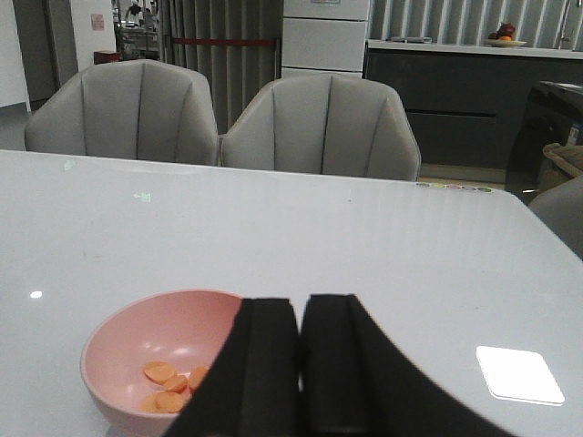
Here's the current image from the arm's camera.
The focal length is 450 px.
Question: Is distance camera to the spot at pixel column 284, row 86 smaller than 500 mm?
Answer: No

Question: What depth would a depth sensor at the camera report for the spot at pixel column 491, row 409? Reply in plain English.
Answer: Depth: 353 mm.

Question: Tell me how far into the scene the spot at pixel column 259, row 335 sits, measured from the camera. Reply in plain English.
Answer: Around 96 mm.

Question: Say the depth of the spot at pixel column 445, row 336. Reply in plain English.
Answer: 434 mm.

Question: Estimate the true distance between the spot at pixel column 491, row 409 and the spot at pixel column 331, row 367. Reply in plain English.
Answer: 329 mm or so.

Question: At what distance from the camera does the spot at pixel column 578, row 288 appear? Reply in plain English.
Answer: Looks like 531 mm.

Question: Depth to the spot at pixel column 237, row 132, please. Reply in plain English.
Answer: Depth: 1089 mm.

